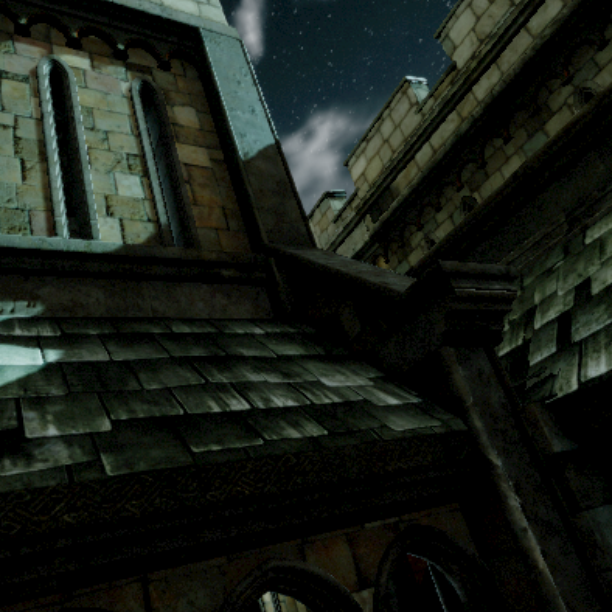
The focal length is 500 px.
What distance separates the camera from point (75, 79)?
5322 millimetres

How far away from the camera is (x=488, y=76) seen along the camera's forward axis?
9255mm

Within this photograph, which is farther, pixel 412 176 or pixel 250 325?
pixel 412 176

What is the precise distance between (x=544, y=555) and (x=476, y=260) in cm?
338

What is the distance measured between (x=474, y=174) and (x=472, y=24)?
2.44 metres

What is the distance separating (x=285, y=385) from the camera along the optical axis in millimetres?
3165

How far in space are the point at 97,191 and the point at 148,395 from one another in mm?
2796

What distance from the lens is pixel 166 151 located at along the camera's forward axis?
5456 millimetres

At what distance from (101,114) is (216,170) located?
51.4 inches

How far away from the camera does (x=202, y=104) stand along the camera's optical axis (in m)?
6.22

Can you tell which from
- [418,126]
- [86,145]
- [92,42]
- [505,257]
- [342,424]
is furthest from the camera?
[418,126]

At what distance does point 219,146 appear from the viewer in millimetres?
5941

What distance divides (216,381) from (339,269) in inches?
60.2

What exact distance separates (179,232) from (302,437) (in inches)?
125

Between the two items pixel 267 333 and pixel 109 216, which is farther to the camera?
pixel 109 216

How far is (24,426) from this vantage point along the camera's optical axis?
2.08 m

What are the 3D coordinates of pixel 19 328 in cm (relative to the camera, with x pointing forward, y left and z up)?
(318, 195, -15)

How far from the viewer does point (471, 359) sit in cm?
339

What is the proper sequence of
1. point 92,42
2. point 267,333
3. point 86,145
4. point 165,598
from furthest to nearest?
1. point 92,42
2. point 86,145
3. point 267,333
4. point 165,598

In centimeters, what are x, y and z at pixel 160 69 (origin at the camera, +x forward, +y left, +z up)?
(618, 177, 278)

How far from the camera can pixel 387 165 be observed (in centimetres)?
1112

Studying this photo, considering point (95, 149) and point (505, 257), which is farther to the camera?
point (505, 257)

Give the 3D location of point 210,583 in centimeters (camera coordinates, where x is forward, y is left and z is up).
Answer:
(212, 44, -129)
